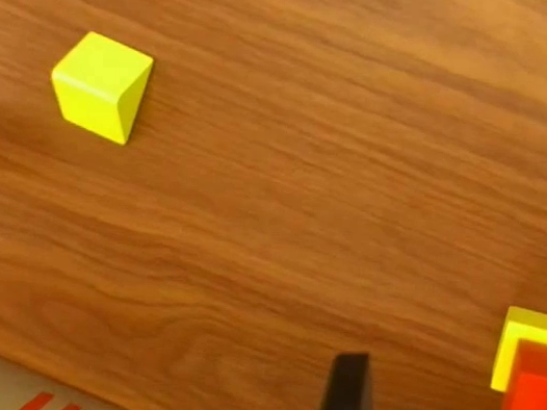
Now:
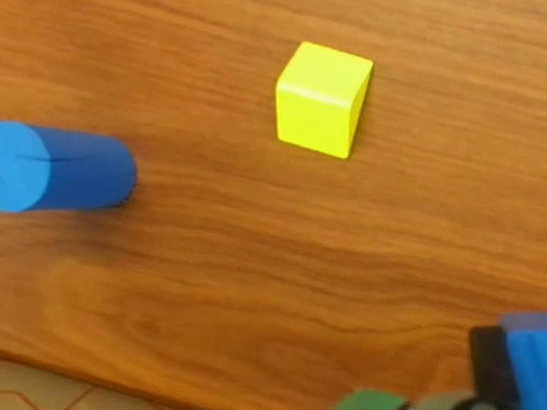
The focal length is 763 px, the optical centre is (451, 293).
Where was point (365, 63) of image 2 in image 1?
[145, 60]
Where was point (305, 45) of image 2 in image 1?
[91, 35]
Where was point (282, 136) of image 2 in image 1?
[67, 117]
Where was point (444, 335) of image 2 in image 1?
[204, 315]
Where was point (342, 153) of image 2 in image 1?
[120, 139]
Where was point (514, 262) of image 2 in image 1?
[268, 258]
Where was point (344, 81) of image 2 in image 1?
[120, 76]
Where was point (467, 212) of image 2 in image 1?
[230, 208]
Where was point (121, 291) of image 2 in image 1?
out of view
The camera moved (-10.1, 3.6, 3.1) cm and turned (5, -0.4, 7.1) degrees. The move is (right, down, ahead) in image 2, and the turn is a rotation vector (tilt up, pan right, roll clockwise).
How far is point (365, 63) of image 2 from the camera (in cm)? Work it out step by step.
In image 1: (145, 60)
Lens distortion: small
With the camera's turn undone = (145, 60) rotated by (-5, 0.4, -7.1) degrees = (135, 169)
Shift in x = 135 - 365 = -230 px
Pixels from centre = 135 - 451 = -316 px
Depth = (focal length · move right - pixels from centre · move ahead) / shift = (763 · (-10.1) - (-316) · 3.1) / (-230) = (-7706.3 - (-979.6)) / (-230) = -6726.7 / (-230) = 29.2 cm
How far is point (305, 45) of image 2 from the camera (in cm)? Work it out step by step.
In image 1: (91, 35)
Lens distortion: small
With the camera's turn undone = (91, 35) rotated by (-5, 0.4, -7.1) degrees = (81, 152)
Shift in x = 81 - 305 = -224 px
Pixels from centre = 81 - 451 = -370 px
Depth = (focal length · move right - pixels from centre · move ahead) / shift = (763 · (-10.1) - (-370) · 3.1) / (-224) = (-7706.3 - (-1147)) / (-224) = -6559.3 / (-224) = 29.3 cm
